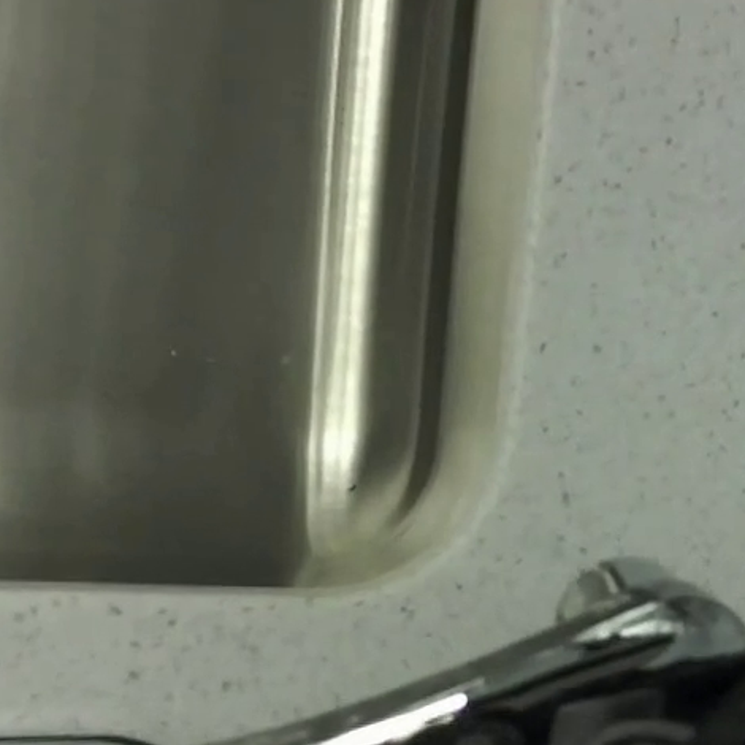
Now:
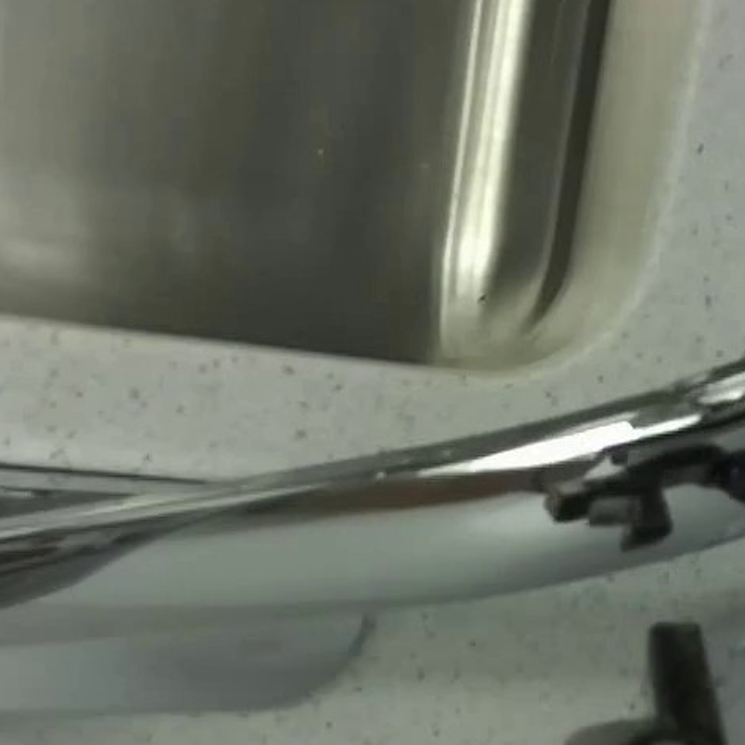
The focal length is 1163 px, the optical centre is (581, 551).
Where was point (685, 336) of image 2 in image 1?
[545, 535]
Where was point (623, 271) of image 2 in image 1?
[477, 472]
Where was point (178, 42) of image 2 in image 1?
[15, 255]
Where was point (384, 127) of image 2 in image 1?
[238, 325]
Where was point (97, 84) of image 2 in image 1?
out of view
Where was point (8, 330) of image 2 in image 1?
out of view
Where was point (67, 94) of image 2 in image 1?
out of view
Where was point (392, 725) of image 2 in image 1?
out of view
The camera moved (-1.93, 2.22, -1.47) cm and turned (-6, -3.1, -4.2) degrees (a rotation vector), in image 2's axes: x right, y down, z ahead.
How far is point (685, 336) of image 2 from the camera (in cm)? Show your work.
Match in image 1: (545, 535)
Lens distortion: small
With the camera's turn undone = (545, 535) rotated by (6, 3.1, 4.2) degrees = (614, 412)
Shift in y = 412 − 336 = 76 px
Pixels from centre = 412 − 551 = -139 px
Depth = (focal length × move down − pixels from centre × move ahead) / shift = (1163 × 2.22 − (-139) × (-1.47)) / 76 = (2581.86 − 204.33) / 76 = 2377.53 / 76 = 31.3 cm
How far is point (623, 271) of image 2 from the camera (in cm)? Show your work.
Match in image 1: (477, 472)
Lens distortion: small
With the camera's turn undone = (477, 472) rotated by (6, 3.1, 4.2) degrees = (550, 344)
Shift in x = 550 − 623 = -73 px
Pixels from centre = 550 − 581 = -31 px
Depth = (focal length × move right − pixels from centre × move ahead) / shift = (1163 × (-1.93) − (-31) × (-1.47)) / (-73) = (-2244.59 − 45.57) / (-73) = -2290.16 / (-73) = 31.4 cm
